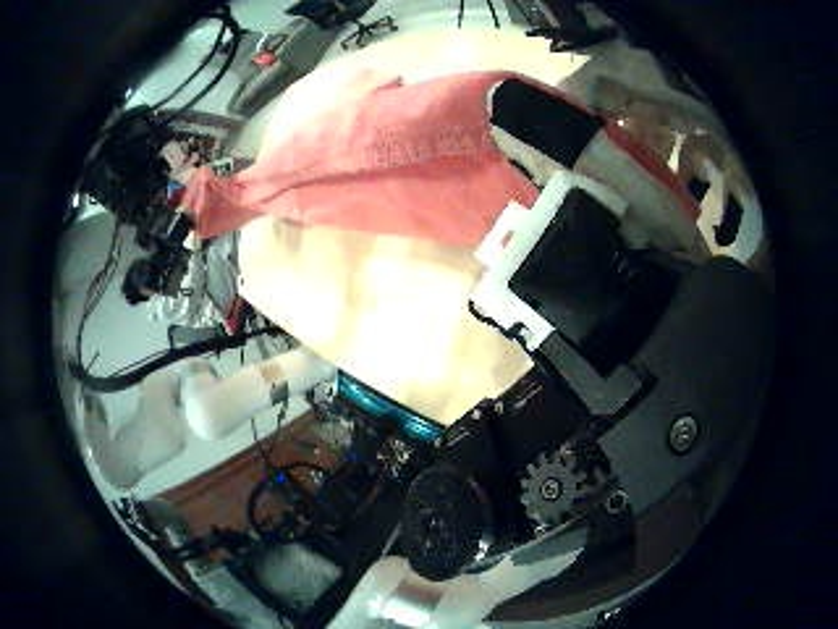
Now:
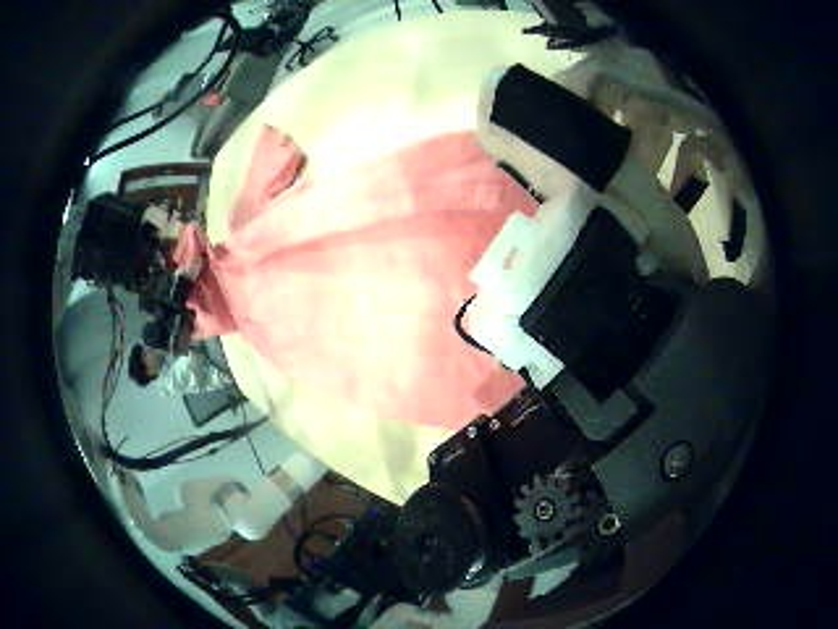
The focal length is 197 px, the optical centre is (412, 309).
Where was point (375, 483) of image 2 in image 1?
[388, 365]
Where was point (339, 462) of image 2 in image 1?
[348, 344]
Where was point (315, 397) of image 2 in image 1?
[357, 243]
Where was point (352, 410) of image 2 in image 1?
[399, 242]
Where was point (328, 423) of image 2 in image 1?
[360, 275]
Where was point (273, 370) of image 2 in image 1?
[310, 235]
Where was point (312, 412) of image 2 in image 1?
[343, 269]
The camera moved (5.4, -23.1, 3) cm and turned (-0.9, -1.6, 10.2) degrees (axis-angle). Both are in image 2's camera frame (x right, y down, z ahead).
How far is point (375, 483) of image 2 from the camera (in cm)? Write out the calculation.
Match in image 1: (388, 365)
Lens distortion: too large to triangulate
Depth ~ 28.5 cm
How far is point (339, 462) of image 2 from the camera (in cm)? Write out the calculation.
Match in image 1: (348, 344)
Lens distortion: too large to triangulate
Depth ~ 31.8 cm
